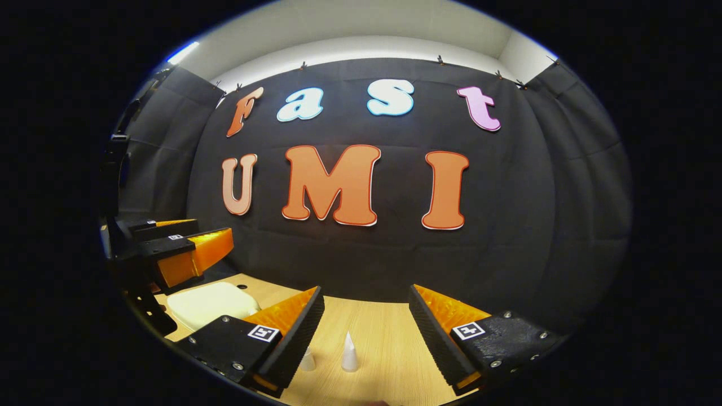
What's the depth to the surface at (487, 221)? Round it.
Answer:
55 cm
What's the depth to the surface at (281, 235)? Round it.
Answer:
66 cm
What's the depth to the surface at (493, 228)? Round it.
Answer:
55 cm
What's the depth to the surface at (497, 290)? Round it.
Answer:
54 cm
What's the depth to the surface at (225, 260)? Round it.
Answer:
72 cm
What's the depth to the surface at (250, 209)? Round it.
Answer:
68 cm
